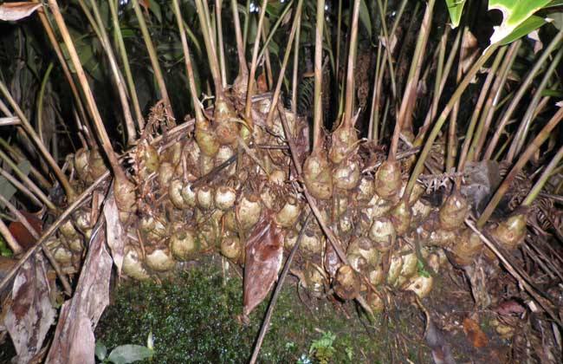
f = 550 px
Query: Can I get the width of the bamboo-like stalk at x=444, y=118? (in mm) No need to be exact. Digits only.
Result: 11
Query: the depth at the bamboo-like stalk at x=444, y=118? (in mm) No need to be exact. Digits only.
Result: 833
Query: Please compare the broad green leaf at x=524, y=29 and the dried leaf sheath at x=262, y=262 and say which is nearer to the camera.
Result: broad green leaf
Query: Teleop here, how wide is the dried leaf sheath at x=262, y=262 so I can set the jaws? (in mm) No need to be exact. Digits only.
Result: 60
